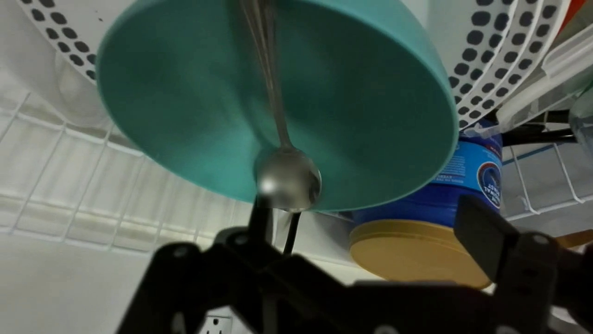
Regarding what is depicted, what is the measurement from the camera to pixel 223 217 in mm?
375

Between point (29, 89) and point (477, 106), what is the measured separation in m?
0.315

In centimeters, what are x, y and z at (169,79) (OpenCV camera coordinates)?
(-7.1, -4.9, 18.6)

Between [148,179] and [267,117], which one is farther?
[148,179]

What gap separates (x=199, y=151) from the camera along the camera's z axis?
222mm

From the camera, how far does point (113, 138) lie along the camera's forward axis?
1.085 feet

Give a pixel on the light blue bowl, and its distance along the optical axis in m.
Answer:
(366,102), 0.208 m

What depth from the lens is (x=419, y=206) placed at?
0.331 m

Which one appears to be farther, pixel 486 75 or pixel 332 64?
pixel 486 75

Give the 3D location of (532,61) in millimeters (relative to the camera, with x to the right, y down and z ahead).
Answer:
(145, -66, 212)

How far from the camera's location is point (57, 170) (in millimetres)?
303

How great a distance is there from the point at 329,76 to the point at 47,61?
199 millimetres

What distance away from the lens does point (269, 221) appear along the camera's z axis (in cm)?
13.8

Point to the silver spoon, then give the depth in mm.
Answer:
(288, 178), 223 mm

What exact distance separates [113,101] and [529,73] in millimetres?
250

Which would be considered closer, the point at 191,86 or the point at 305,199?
the point at 191,86

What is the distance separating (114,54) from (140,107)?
44 mm

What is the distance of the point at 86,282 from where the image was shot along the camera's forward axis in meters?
0.296

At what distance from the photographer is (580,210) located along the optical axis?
1.264 feet
